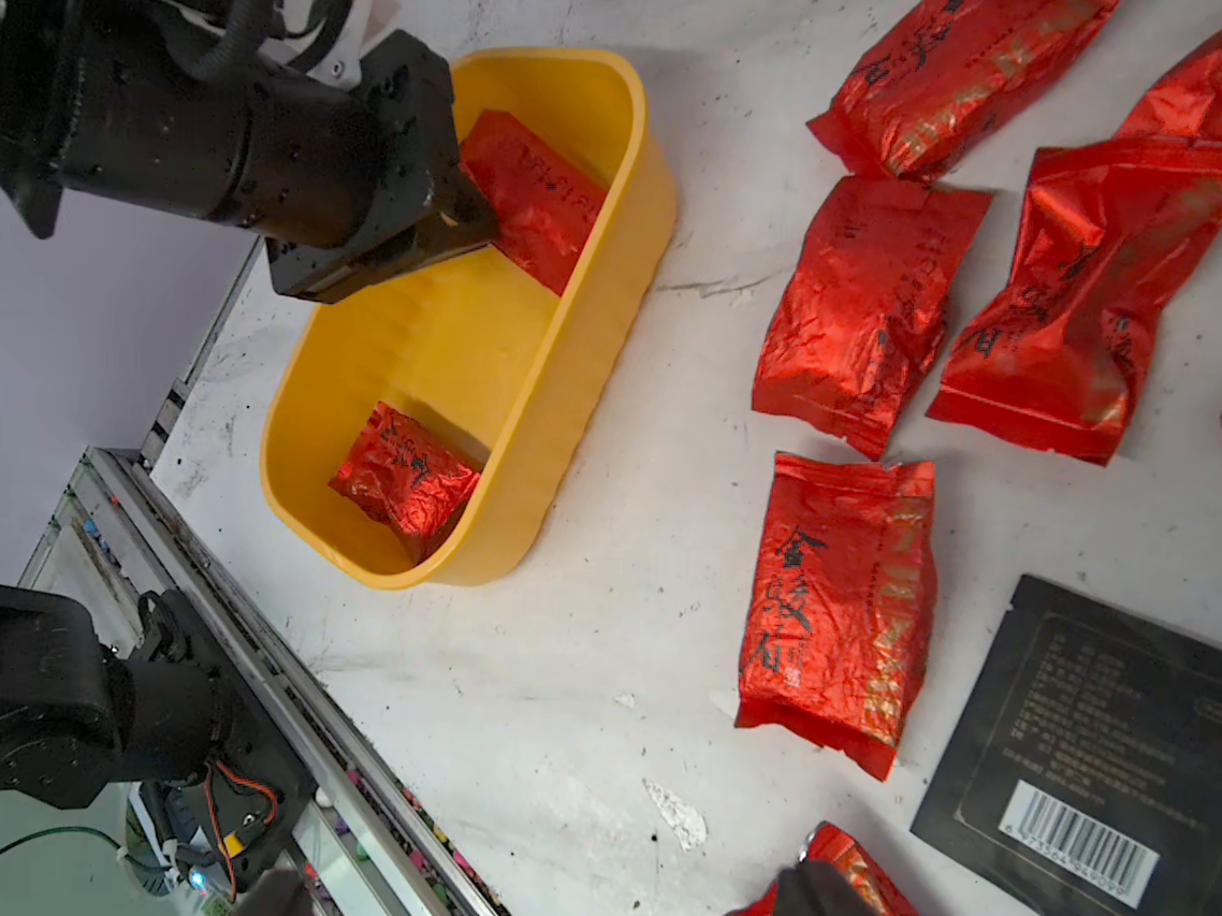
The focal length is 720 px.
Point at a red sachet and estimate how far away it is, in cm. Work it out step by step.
Position in the image: (985, 43)
Edges: (917, 5), (1018, 111)
Span in the image = √((1018 - 917)² + (111 - 5)²) = 146 px
True span ≈ 5.7 cm
Depth = focal length × true span / span in the image = 720 × 5.7 / 146 = 28.1 cm
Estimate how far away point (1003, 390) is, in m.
0.240
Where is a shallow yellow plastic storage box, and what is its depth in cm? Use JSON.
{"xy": [491, 357], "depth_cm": 39.5}
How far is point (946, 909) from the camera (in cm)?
23.0
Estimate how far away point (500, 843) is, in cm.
32.2
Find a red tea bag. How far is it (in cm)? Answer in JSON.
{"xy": [834, 648], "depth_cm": 24.4}
